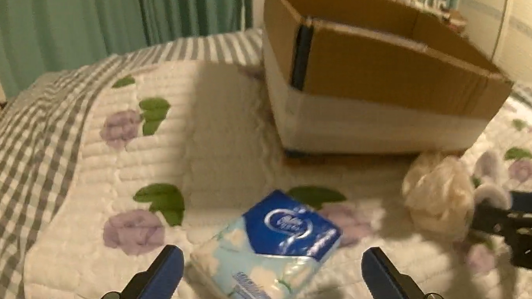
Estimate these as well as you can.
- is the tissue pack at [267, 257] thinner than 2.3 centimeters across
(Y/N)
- N
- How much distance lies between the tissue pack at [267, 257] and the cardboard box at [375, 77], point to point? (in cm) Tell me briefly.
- Approximately 11.2 centimeters.
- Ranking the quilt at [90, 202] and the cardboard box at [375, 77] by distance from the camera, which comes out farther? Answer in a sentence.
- The quilt, it's more distant.
